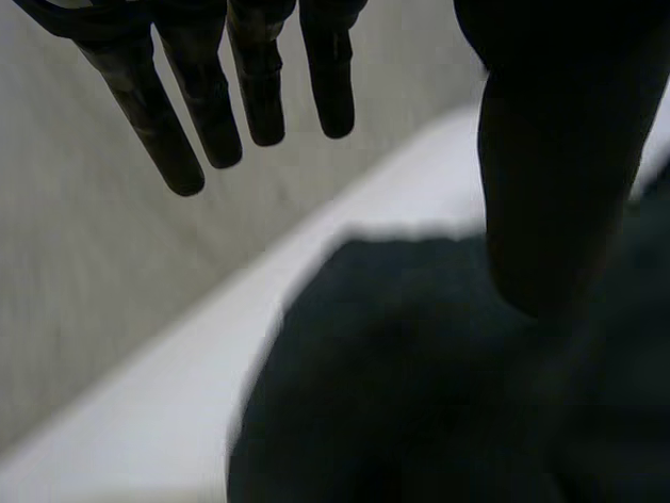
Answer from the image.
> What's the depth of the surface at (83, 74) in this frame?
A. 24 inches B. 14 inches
A
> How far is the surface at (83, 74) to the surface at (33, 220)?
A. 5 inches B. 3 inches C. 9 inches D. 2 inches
C
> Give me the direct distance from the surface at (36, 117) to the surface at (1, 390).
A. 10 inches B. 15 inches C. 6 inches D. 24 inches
B
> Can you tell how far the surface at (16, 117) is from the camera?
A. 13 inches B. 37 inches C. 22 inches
C
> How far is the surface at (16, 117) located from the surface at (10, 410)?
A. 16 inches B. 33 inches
A
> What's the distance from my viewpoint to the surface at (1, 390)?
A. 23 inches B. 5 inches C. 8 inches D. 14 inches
A
